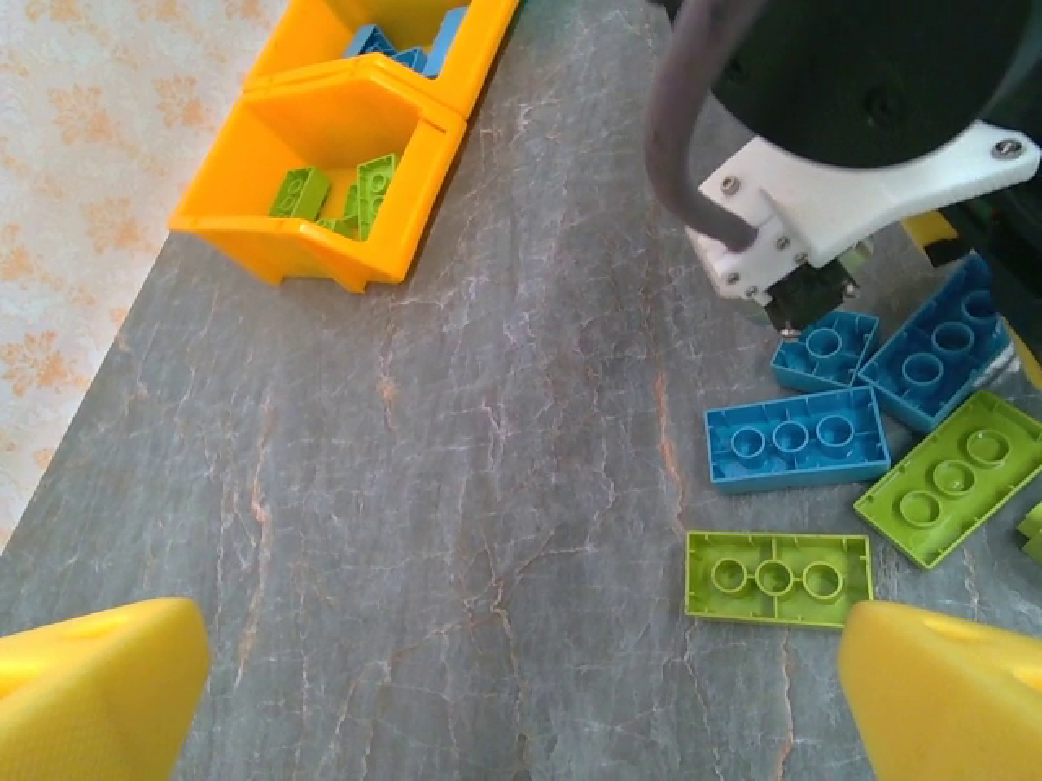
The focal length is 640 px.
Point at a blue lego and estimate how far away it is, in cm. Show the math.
Position in the image: (819, 438)
Opposite edges: (709, 457), (882, 430)
Span in pixels = √((882 − 709)² + (457 − 430)²) = 175 px
Real span ≈ 6.5 cm
Depth = focal length × real span / span in pixels = 640 × 6.5 / 175 = 23.8 cm
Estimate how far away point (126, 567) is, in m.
0.441
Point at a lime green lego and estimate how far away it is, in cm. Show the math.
Position in the image: (982, 454)
Opposite edges: (890, 539), (1027, 415)
Span in pixels = √((1027 − 890)² + (539 − 415)²) = 185 px
Real span ≈ 6.3 cm
Depth = focal length × real span / span in pixels = 640 × 6.3 / 185 = 21.8 cm
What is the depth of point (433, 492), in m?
0.345
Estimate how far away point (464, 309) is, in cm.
38.7
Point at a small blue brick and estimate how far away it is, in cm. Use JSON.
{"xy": [834, 349], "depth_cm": 26.1}
